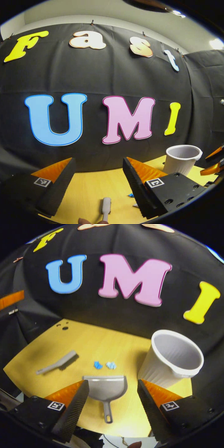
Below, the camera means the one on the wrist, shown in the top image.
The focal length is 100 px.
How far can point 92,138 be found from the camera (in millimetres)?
510

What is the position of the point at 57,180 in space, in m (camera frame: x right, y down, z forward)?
(-0.049, 0.075, 0.063)

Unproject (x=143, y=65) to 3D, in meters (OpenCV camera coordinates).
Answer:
(0.227, -0.367, 0.604)

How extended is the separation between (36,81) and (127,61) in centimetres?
55.5

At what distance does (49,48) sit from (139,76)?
0.599 meters

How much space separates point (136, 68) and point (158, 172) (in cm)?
65.2

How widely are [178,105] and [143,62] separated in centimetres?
50.0

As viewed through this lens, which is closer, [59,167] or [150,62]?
[59,167]

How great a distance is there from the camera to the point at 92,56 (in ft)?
1.581

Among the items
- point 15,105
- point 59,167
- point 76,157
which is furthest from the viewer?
point 76,157

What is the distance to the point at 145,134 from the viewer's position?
0.630 m

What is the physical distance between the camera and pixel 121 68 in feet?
1.785

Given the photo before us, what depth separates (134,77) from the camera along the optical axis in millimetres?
576

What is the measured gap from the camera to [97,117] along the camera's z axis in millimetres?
508

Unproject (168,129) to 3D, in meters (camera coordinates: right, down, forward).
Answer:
(0.469, 0.158, 0.719)

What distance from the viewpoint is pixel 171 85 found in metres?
0.702

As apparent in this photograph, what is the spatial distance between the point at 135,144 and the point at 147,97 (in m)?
0.360

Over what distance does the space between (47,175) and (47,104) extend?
17.01 inches

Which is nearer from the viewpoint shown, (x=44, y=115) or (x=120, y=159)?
(x=44, y=115)

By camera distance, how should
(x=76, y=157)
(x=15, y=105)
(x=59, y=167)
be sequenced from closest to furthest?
1. (x=59, y=167)
2. (x=15, y=105)
3. (x=76, y=157)

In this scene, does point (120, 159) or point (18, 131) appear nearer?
point (18, 131)

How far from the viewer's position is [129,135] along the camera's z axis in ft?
1.916

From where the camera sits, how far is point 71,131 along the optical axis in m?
0.455
